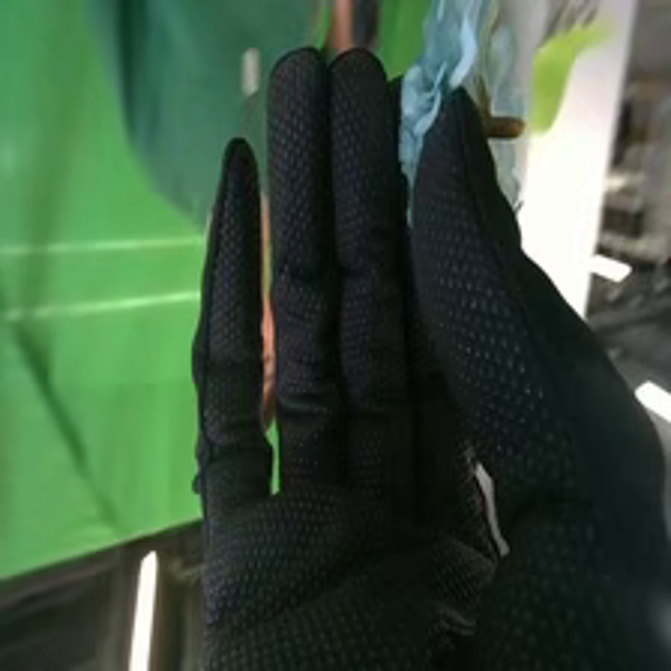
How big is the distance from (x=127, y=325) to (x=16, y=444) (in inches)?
15.60

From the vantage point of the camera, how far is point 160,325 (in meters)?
1.224

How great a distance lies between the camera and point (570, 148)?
2562mm

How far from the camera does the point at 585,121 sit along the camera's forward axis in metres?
2.556

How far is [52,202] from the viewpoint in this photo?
1008 millimetres

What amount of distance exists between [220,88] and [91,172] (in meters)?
0.654

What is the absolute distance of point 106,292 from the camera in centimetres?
112.0

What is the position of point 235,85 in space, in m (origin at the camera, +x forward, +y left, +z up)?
(0.676, 0.208, 0.280)

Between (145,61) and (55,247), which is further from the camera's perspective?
(55,247)

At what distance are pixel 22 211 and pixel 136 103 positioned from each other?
618mm

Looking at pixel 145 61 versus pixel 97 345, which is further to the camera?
pixel 97 345

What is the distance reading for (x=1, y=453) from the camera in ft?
3.583

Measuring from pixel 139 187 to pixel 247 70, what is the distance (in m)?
0.645

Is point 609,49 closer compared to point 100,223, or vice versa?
point 100,223

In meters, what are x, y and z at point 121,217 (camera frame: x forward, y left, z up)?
(1.104, 0.715, 0.215)

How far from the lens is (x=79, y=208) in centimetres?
104.4

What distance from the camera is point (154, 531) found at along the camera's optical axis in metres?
1.358

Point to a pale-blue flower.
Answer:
(438, 76)
